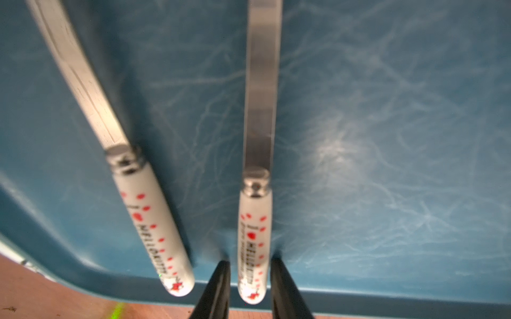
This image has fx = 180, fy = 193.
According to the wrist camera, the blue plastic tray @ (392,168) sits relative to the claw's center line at 6cm up.
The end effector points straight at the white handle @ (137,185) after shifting 4cm to the left and 6cm up.
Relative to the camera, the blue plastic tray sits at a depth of 6cm.
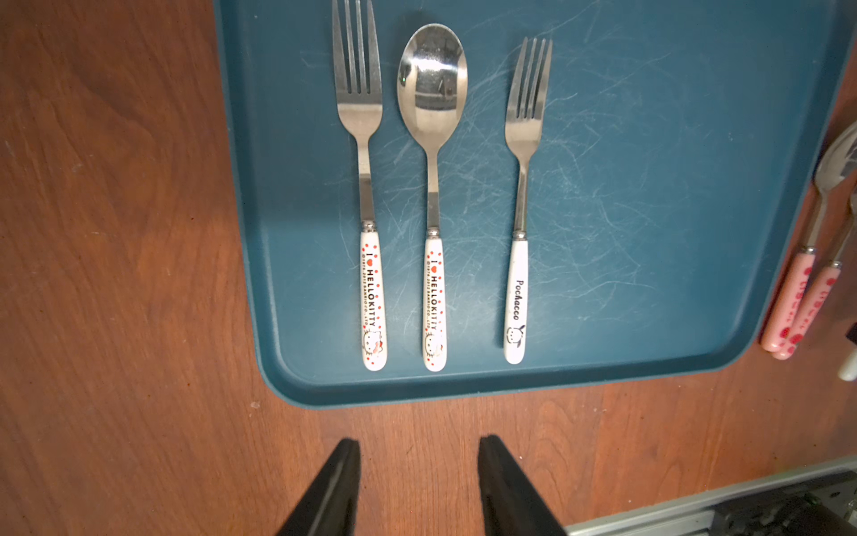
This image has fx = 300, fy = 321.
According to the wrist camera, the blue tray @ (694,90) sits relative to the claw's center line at 10cm up.
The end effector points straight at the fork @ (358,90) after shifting 3cm to the left and 10cm up.
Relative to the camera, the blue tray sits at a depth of 19cm.
